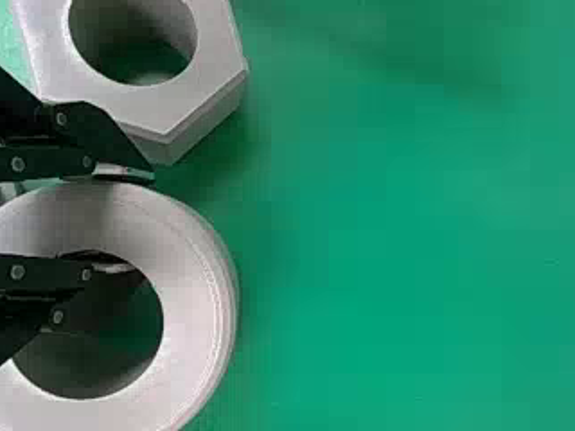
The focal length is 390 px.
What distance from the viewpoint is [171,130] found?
16.5 cm

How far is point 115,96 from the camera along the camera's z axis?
0.524ft

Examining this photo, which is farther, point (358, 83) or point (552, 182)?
point (552, 182)

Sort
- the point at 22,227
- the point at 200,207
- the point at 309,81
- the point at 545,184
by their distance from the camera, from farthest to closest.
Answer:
the point at 545,184, the point at 309,81, the point at 200,207, the point at 22,227

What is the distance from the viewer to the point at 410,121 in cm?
25.5

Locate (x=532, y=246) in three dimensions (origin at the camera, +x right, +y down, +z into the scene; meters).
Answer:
(0.180, 0.023, 0.272)

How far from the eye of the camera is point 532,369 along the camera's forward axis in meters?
0.262

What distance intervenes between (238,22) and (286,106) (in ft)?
0.187

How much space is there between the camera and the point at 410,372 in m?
0.238

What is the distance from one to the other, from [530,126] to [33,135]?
1.019 feet

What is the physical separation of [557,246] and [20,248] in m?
0.326

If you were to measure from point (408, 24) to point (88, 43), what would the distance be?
0.654ft

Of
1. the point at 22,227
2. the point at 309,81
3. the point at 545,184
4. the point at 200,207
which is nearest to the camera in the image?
the point at 22,227

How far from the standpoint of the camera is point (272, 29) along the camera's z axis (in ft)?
0.777

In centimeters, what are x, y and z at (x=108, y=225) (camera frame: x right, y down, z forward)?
(-6.0, 0.3, 13.4)

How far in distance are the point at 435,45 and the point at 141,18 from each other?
19.2 cm

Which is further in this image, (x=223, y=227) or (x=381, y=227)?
(x=381, y=227)

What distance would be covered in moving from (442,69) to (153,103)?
20.2 centimetres

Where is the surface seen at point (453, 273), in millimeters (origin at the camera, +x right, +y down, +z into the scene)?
(111, 39, 253)

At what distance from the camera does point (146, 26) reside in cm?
20.3

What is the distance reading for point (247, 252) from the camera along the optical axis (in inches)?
8.64

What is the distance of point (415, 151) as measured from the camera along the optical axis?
0.834 ft

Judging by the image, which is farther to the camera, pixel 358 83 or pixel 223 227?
pixel 358 83
